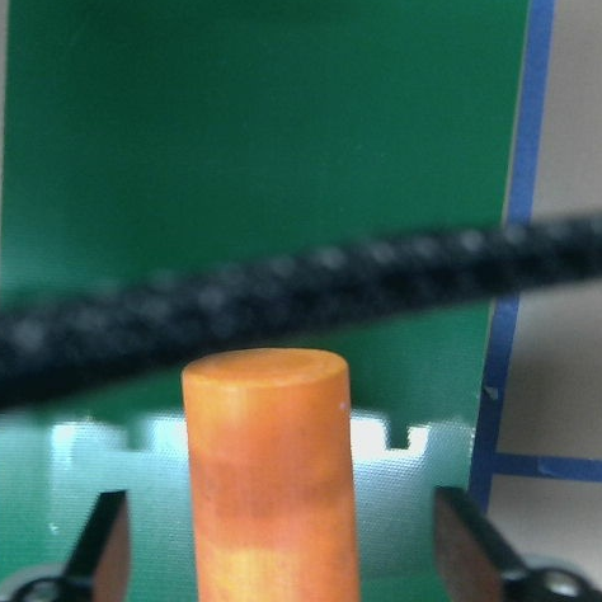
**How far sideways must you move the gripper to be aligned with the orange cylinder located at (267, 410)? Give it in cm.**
left by 0.4 cm

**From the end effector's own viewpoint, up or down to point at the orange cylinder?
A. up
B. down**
A

